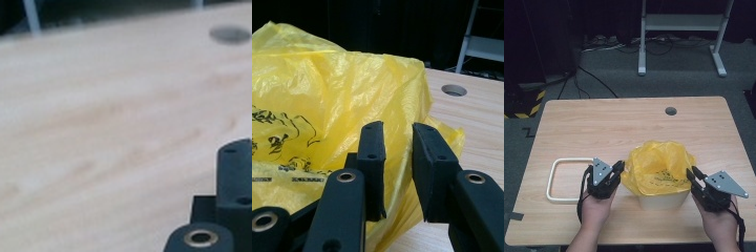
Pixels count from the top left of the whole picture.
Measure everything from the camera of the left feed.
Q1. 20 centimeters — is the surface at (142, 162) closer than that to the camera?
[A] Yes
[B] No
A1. [B] No

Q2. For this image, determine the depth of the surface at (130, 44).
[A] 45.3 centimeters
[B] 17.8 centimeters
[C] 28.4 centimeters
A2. [A] 45.3 centimeters

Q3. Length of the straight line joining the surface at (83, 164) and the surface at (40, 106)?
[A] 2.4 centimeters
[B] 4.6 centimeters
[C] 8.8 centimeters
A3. [C] 8.8 centimeters

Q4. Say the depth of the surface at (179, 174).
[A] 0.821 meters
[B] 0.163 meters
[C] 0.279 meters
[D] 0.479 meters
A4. [C] 0.279 meters

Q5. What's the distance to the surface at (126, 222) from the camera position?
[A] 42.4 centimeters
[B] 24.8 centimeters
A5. [B] 24.8 centimeters

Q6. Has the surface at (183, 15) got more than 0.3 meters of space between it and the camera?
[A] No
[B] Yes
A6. [B] Yes

